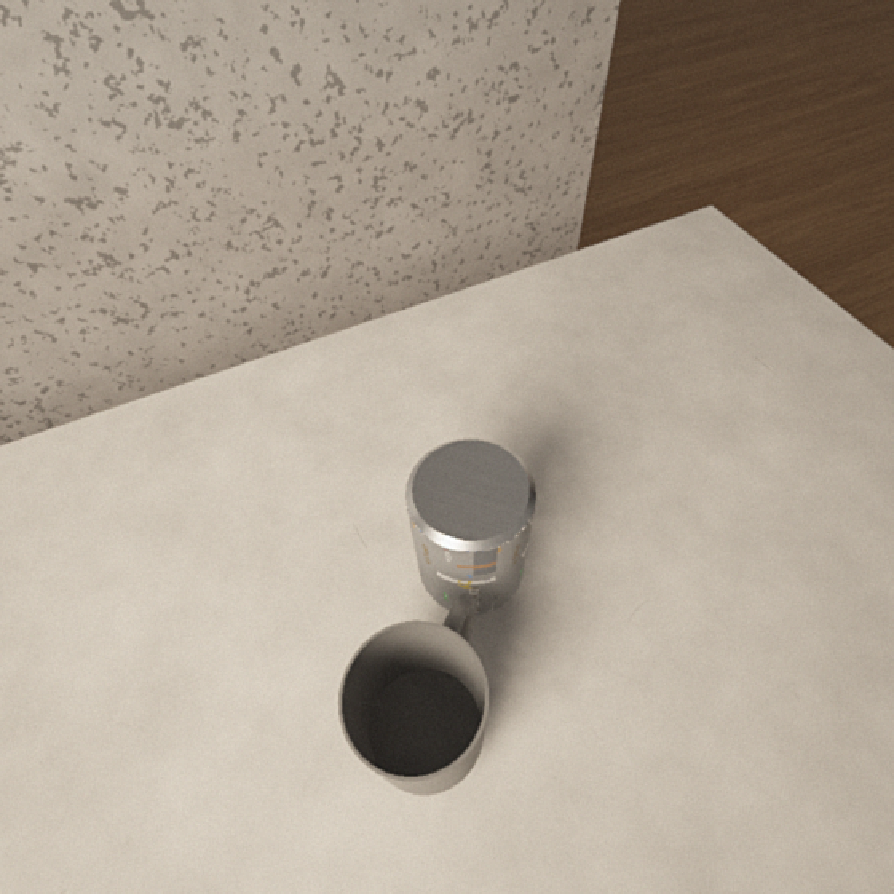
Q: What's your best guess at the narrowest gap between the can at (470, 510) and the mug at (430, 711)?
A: 6mm
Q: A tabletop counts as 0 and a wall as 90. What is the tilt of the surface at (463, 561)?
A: 90°
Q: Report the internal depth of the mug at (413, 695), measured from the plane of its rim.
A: 89mm
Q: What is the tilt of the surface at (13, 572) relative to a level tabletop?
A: 0°
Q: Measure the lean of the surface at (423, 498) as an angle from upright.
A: 90°
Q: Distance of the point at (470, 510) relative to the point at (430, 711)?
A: 137mm
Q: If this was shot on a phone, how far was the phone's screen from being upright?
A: 55°
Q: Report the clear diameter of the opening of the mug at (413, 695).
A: 70mm
